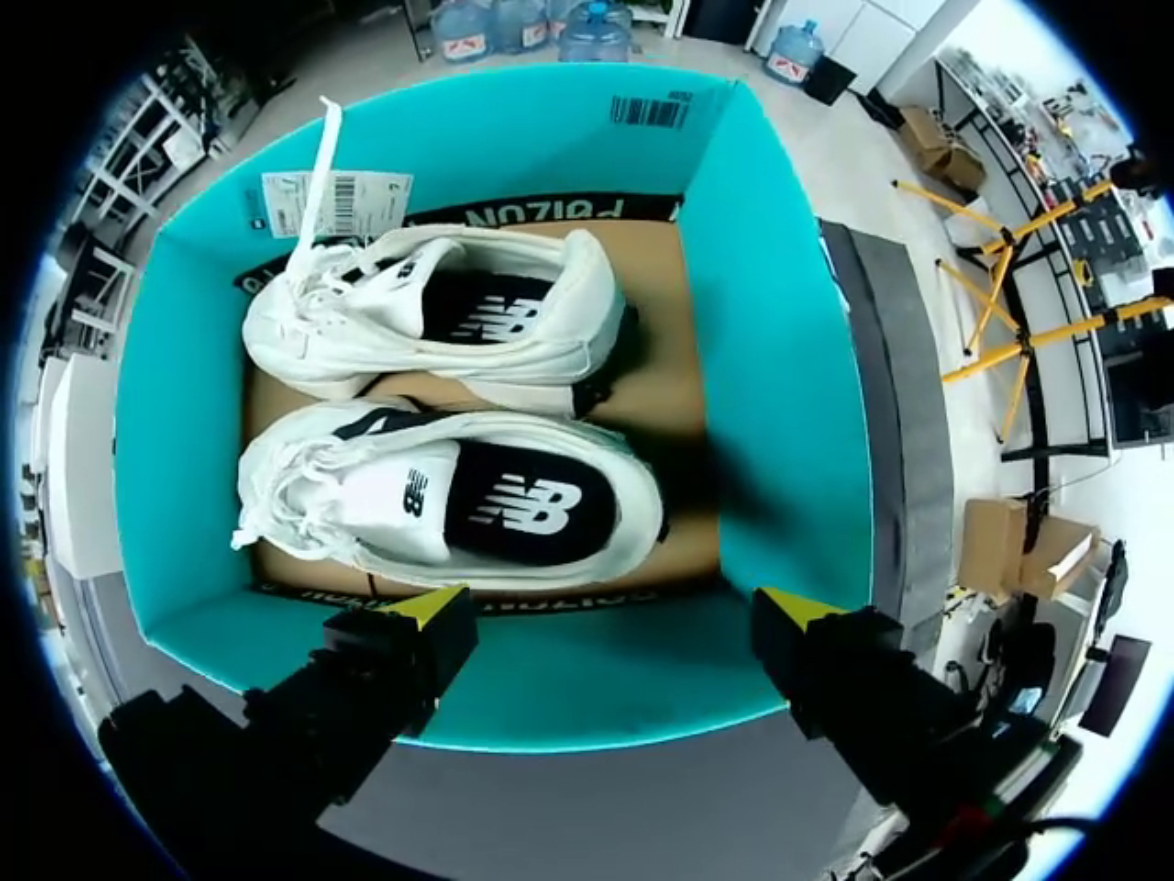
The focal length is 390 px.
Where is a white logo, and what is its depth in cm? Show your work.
Position in the image: (536, 509)
Opposite edges: (487, 497), (568, 512)
Size in pixels = √((568 − 487)² + (512 − 497)²) = 82 px
Real size ≈ 4.5 cm
Depth = focal length × real size ÷ size in pixels = 390 × 4.5 ÷ 82 = 21.4 cm
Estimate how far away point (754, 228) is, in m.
0.156
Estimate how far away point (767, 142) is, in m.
0.122
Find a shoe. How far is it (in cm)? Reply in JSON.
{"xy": [487, 500], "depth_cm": 19.8}
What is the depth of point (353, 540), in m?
0.146
